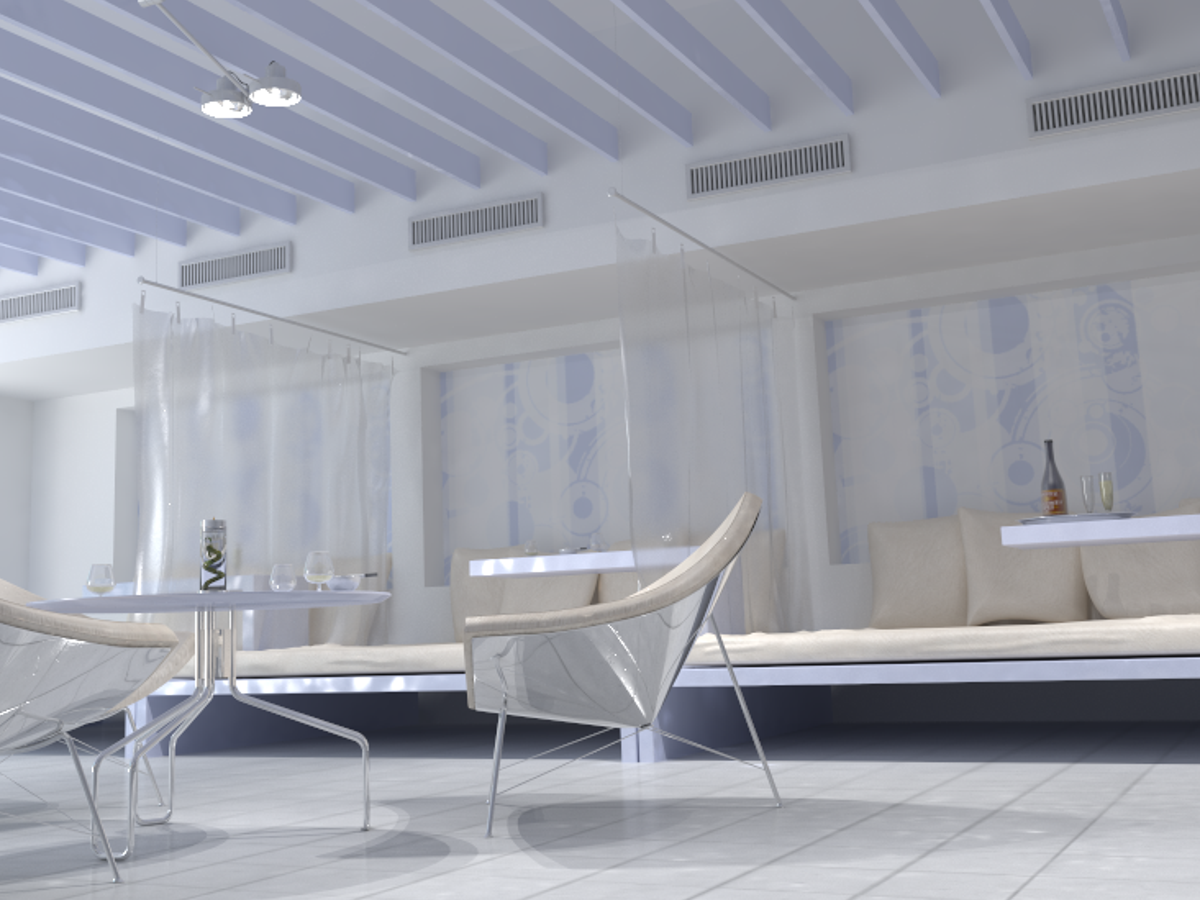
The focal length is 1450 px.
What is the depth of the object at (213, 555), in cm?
344.3
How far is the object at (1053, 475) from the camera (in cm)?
532.0
